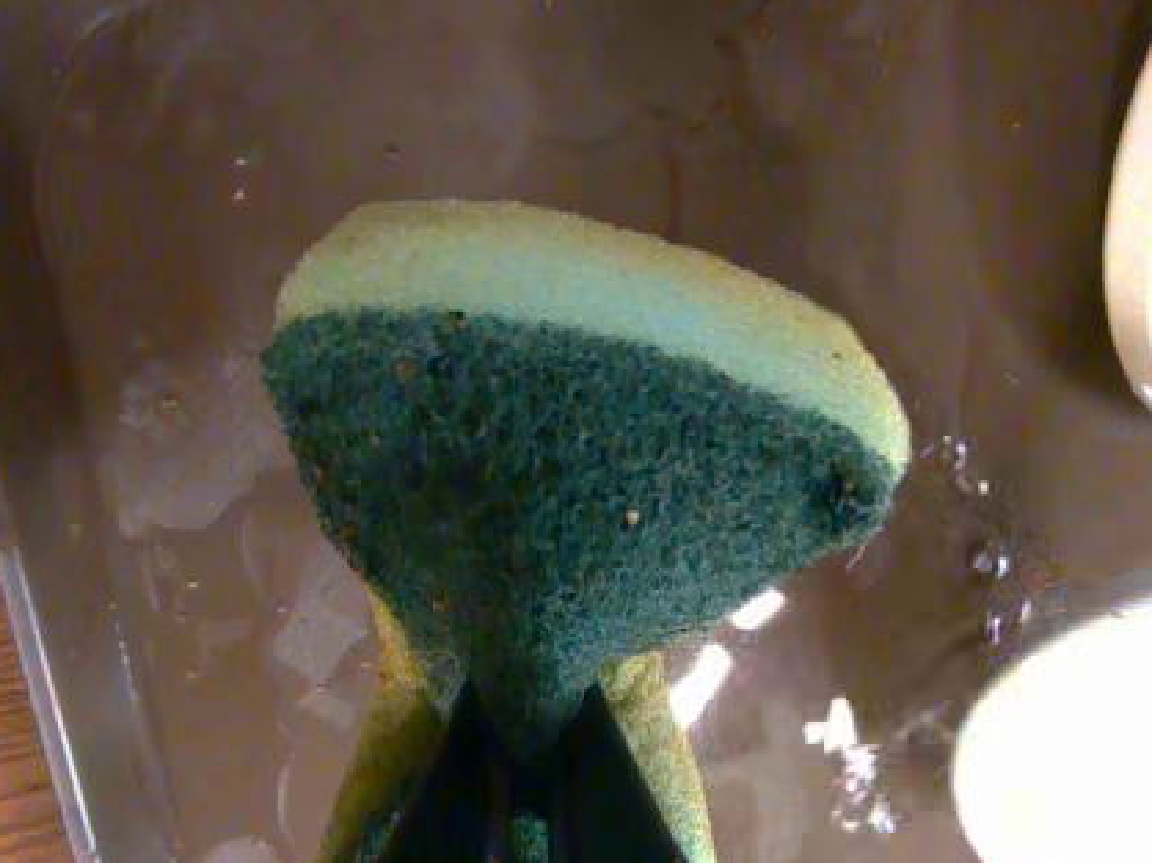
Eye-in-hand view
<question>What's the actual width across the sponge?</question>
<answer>5 cm.</answer>
